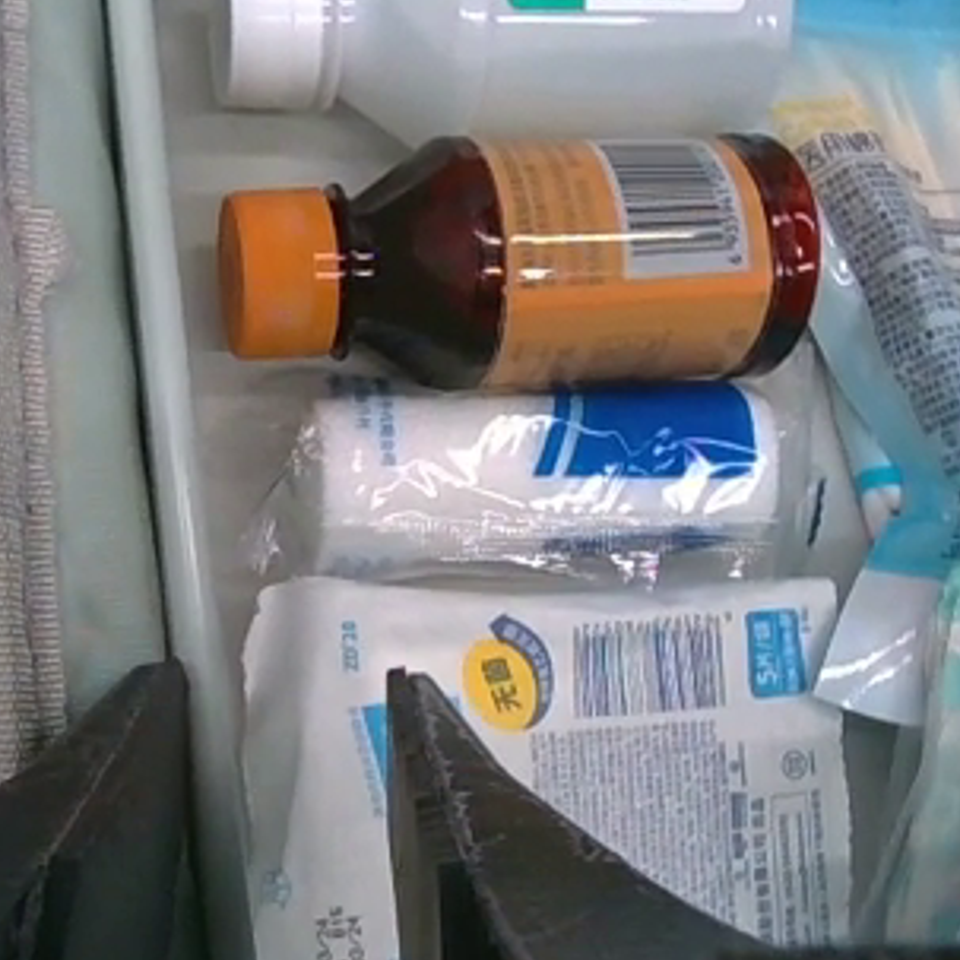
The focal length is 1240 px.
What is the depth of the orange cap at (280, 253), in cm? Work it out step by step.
True size ≈ 2.7 cm
Opposite edges: (280, 191), (280, 356)
Size in the image = 356 - 191 = 165 px
Distance from the camera = focal length * true size / size in the image = 1240 * 2.7 / 165 = 20.3 cm
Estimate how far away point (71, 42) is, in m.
0.154
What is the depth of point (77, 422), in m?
0.149
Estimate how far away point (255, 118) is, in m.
0.234
